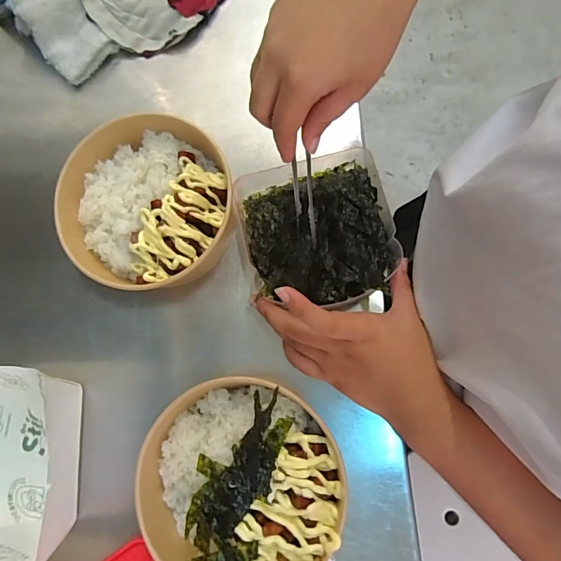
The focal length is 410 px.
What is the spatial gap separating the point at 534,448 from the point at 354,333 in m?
0.12

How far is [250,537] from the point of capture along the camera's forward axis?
0.27 metres

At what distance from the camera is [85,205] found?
333 mm

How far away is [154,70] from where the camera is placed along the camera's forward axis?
0.41m

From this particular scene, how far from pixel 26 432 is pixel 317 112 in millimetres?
341

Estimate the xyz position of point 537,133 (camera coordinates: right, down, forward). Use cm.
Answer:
(12.8, -7.4, 20.4)

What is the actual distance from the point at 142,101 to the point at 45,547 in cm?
38.9

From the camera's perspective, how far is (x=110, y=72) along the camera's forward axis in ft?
1.36

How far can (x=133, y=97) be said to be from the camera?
40.8 cm

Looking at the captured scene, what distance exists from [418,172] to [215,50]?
0.98m

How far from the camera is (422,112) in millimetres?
1284

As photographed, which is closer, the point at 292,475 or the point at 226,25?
the point at 292,475

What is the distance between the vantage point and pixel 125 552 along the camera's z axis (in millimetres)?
324

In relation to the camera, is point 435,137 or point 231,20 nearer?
point 231,20

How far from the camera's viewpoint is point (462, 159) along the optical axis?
0.929 feet

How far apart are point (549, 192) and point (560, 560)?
0.23 m

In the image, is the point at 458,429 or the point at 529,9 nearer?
the point at 458,429

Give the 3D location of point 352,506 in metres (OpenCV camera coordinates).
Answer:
(0.057, 0.179, 0.322)

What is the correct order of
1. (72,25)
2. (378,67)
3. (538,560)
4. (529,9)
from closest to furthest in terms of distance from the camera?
(378,67), (538,560), (72,25), (529,9)

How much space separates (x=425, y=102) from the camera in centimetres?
128.6

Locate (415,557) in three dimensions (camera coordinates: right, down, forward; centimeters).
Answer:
(10.3, 21.1, 31.0)

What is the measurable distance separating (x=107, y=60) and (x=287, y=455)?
16.21 inches

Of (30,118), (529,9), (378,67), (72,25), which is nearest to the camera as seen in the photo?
(378,67)
